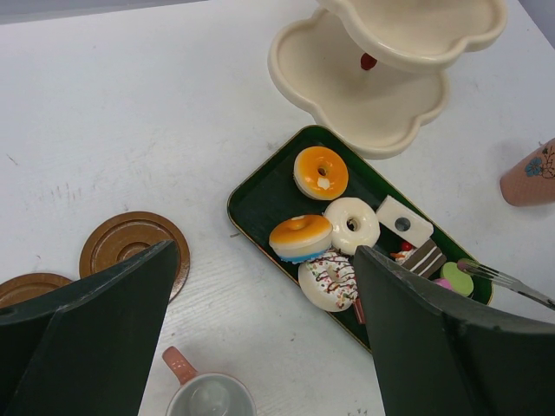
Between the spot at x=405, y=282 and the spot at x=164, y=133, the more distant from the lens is the spot at x=164, y=133.
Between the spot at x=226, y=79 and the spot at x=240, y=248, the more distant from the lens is the spot at x=226, y=79.
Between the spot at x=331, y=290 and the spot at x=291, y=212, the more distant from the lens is the spot at x=291, y=212.
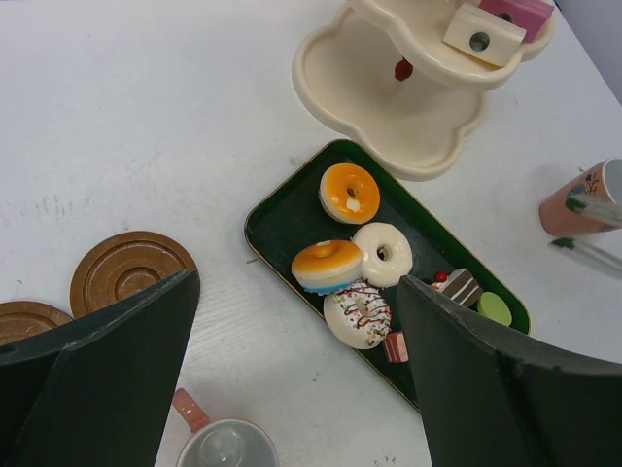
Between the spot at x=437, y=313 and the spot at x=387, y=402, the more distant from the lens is the spot at x=387, y=402.
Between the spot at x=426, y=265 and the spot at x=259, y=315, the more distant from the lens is the spot at x=426, y=265.
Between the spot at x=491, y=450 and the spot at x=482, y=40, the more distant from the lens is the spot at x=482, y=40.
